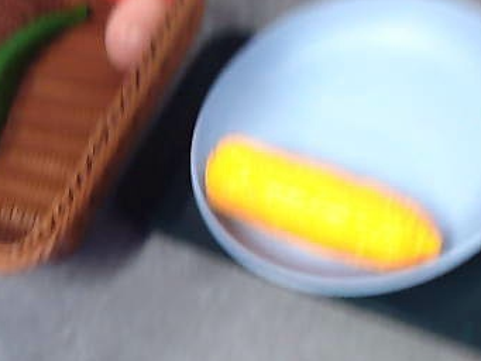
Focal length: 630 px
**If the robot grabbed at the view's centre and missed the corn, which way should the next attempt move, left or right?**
right

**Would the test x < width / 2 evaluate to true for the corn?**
no

